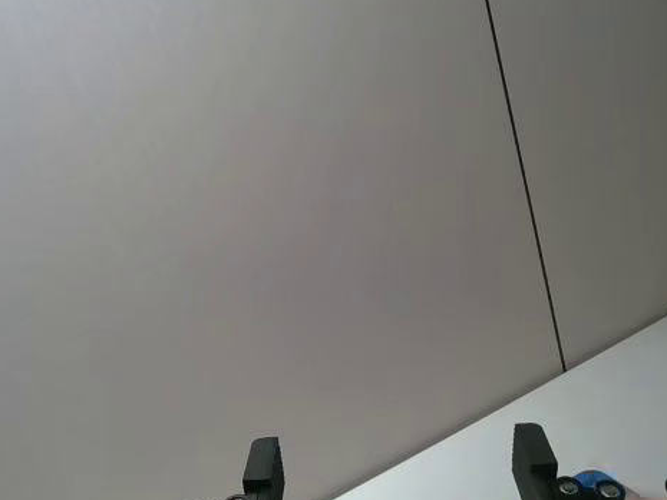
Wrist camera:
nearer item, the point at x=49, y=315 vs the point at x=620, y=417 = the point at x=49, y=315
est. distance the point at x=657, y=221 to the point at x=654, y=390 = 22.1 centimeters
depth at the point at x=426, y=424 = 61.5 centimeters
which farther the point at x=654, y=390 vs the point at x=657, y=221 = the point at x=657, y=221
